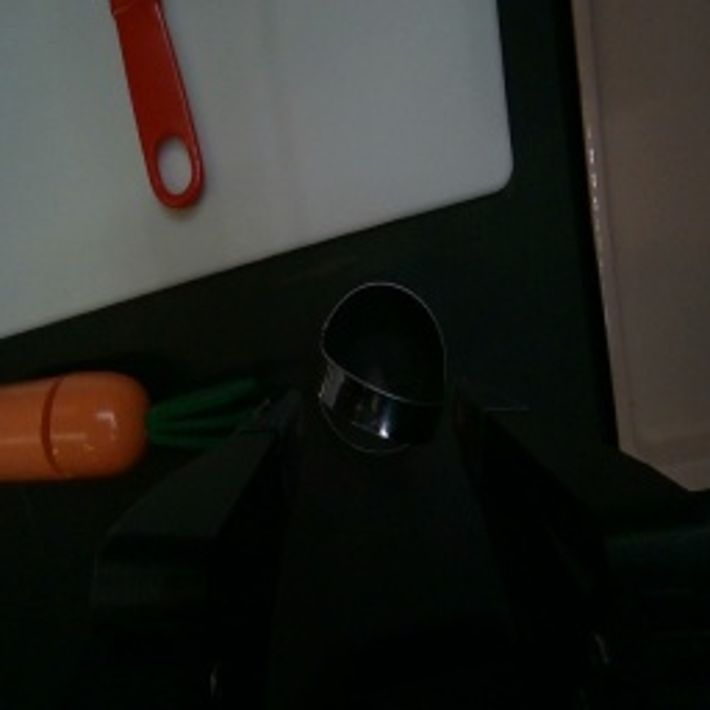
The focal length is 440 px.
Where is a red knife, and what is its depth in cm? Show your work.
Location: (159, 112)
Endpoints: (135, 107), (186, 95)
Size in pixels = sqrt((186 - 135)**2 + (107 - 95)**2) = 52 px
Actual size ~ 2.4 cm
Depth = focal length * actual size / size in pixels = 440 * 2.4 / 52 = 20.3 cm
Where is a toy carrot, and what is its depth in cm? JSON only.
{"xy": [67, 422], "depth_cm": 18.3}
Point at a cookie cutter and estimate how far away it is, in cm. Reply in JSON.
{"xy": [381, 370], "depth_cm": 20.9}
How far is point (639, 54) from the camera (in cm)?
19.1
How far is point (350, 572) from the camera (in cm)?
22.3
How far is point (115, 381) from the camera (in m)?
0.190
